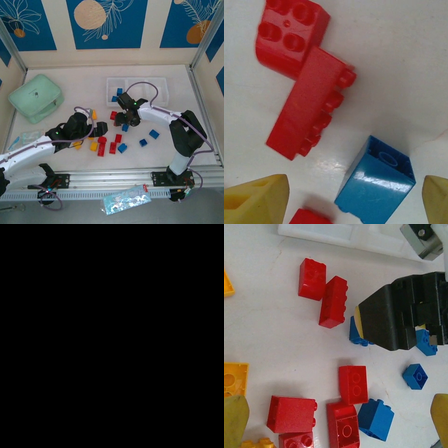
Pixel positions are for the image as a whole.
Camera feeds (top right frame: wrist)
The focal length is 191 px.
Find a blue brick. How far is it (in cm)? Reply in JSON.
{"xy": [376, 186], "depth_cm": 10.3}
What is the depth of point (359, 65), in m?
0.122
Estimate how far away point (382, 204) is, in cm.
10.5
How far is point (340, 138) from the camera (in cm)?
13.5
